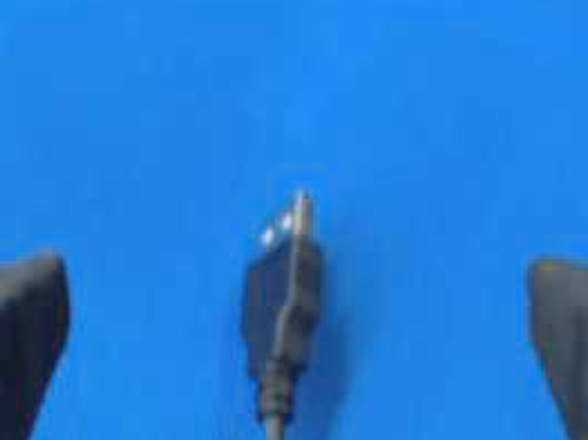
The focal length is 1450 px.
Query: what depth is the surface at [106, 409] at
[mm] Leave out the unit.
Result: 254
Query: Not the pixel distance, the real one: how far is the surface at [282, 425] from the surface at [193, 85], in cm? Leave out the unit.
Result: 8.7
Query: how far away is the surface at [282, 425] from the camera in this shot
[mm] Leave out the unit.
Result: 246
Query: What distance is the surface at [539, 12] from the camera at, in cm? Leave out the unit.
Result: 33.2
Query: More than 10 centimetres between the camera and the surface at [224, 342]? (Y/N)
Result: Y
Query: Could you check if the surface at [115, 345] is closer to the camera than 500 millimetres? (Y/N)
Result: Y
